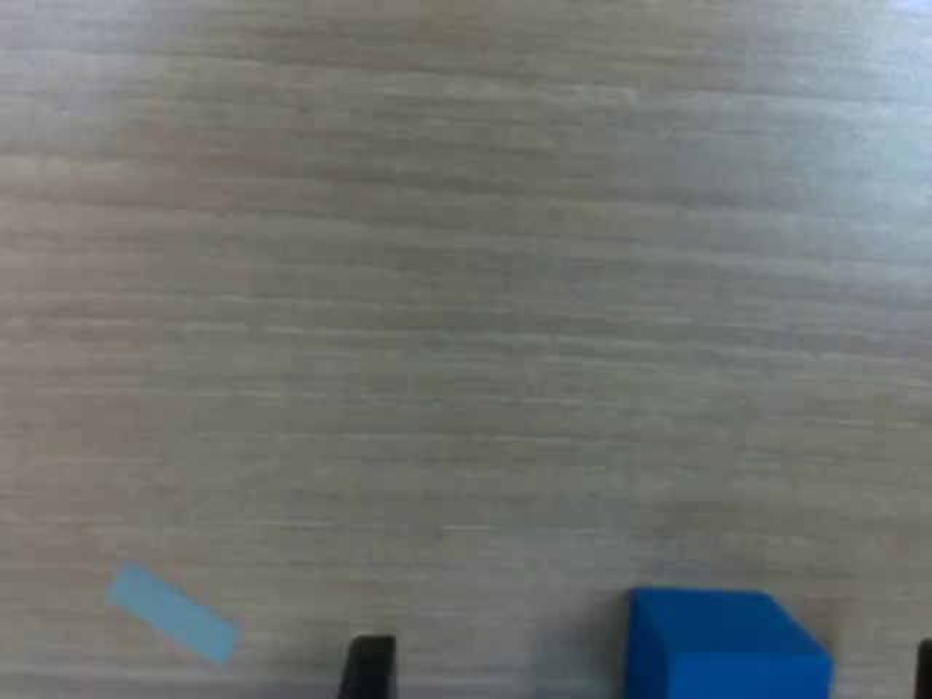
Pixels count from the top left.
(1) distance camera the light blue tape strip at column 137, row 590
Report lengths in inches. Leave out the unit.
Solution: 6.1
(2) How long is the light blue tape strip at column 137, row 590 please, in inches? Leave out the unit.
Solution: 0.9
